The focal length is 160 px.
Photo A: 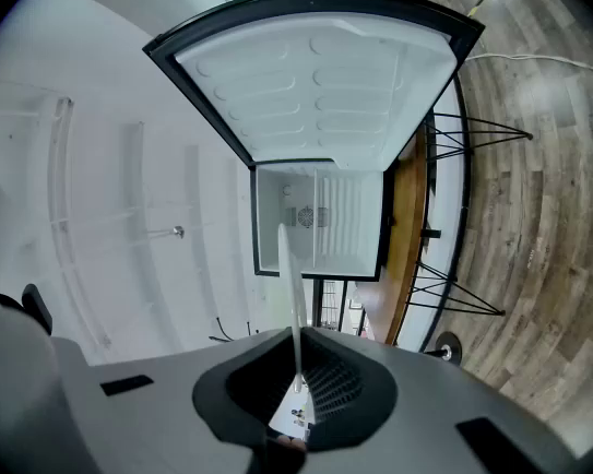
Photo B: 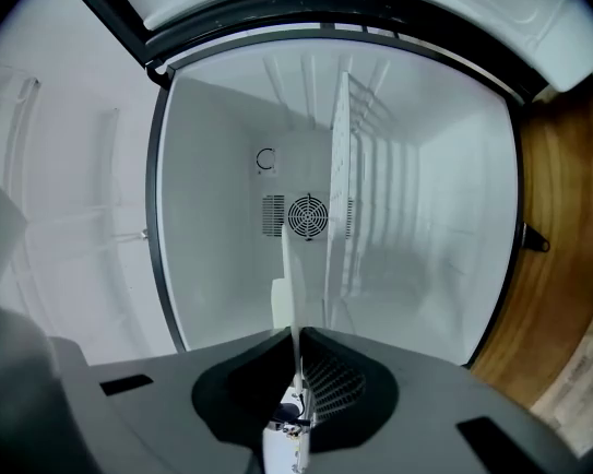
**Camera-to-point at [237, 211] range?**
Maybe 32.2 centimetres.

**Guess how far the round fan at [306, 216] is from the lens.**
Roughly 36.4 centimetres.

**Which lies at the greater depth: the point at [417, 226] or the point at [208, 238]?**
Farther: the point at [417, 226]

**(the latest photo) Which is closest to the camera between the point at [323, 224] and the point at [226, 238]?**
Closer: the point at [226, 238]

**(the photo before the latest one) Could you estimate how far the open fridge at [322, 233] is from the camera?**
Close to 84.9 centimetres.

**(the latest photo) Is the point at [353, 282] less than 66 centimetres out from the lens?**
yes

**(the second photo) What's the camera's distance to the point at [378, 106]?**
25.2 centimetres or so.

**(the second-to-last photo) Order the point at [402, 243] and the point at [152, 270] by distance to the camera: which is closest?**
That's the point at [402, 243].

